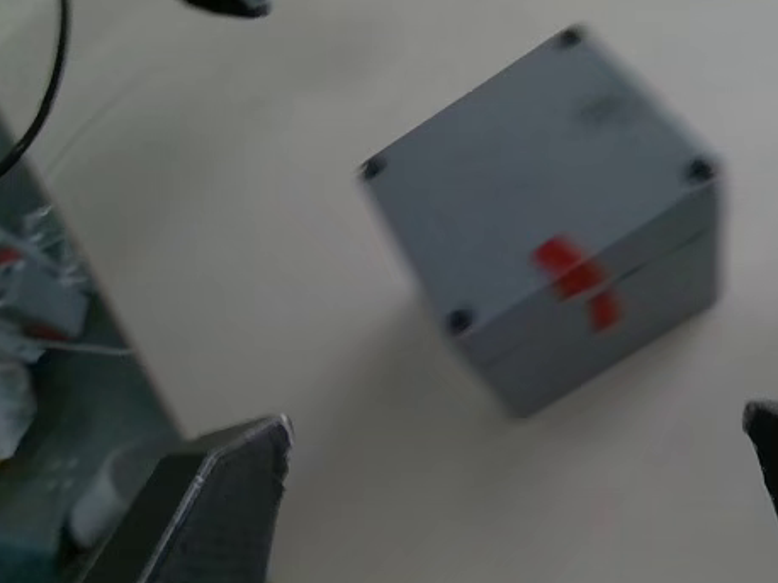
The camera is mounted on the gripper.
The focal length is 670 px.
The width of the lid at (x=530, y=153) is 74 mm.
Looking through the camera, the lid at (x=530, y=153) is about 172 mm away.
